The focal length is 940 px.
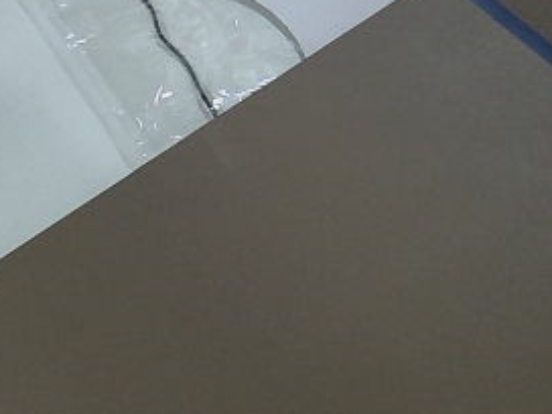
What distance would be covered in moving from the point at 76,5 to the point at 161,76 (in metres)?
0.12

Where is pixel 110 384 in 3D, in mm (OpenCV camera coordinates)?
(-90, 97, 505)

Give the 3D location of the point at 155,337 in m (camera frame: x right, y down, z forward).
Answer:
(-0.067, 0.072, 0.516)

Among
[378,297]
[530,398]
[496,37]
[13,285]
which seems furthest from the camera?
[496,37]

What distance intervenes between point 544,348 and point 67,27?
19.75 inches

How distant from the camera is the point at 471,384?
0.47 m

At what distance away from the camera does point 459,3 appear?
1.996 feet

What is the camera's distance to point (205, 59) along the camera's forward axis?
2.489 ft

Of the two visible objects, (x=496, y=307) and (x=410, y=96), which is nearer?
(x=496, y=307)

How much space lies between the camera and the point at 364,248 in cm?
52.6

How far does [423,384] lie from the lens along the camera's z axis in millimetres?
479

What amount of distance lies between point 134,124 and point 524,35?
30.1 cm

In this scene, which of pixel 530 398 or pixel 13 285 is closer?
pixel 530 398

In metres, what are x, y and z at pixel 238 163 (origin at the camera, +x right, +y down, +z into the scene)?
(-0.023, -0.026, 0.570)

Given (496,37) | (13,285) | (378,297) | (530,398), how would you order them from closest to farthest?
(530,398) → (378,297) → (13,285) → (496,37)

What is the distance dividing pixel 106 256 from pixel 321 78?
173mm

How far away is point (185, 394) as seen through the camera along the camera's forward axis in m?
0.49

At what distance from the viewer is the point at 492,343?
48.4 cm

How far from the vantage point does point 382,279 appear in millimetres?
514

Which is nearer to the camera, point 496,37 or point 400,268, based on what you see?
point 400,268

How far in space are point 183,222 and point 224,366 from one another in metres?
0.10

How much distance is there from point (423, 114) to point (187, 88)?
9.43 inches

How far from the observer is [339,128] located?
0.57 meters
